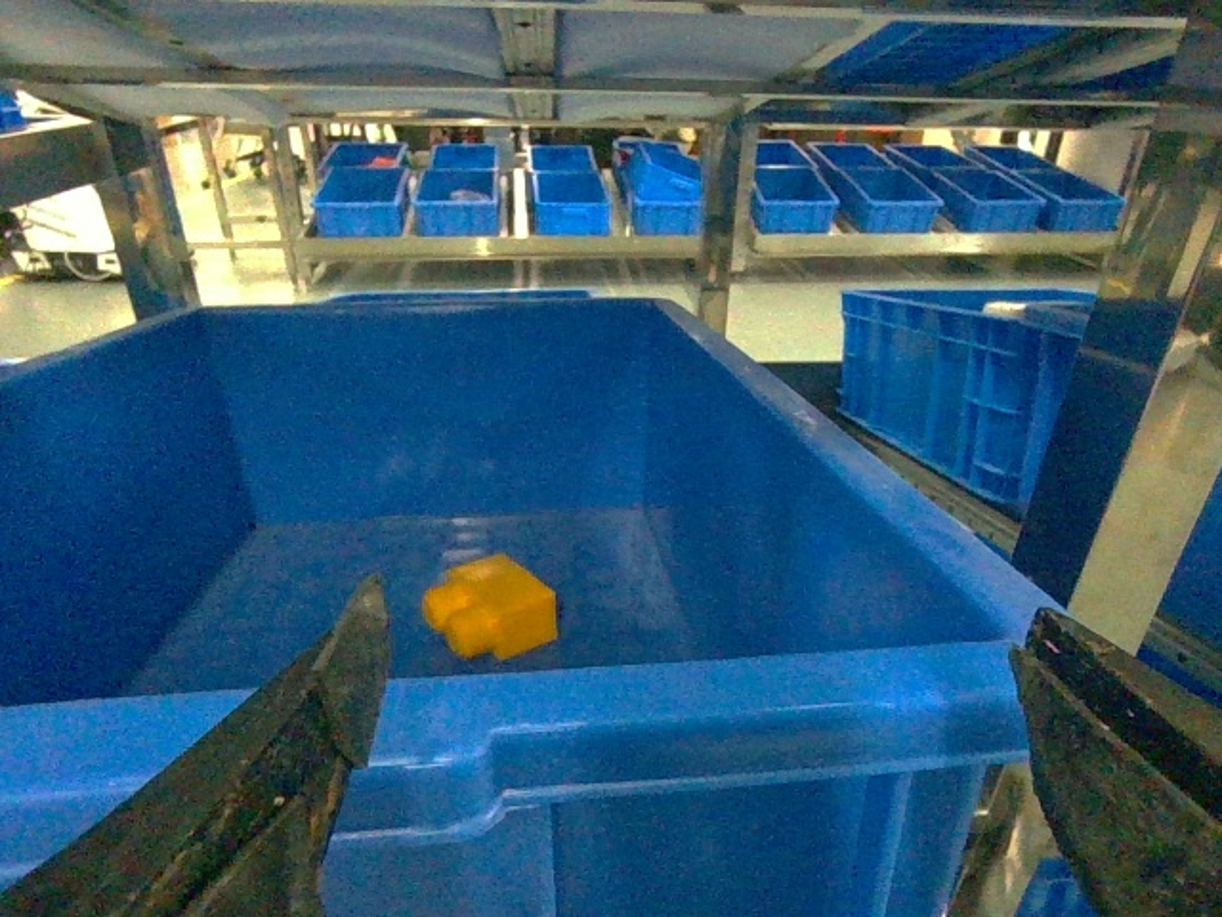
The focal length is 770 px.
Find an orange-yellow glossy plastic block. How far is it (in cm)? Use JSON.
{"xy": [491, 606], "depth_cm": 41.8}
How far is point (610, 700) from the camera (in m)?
0.134
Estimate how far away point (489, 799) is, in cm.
12.5
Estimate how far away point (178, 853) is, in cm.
6.4
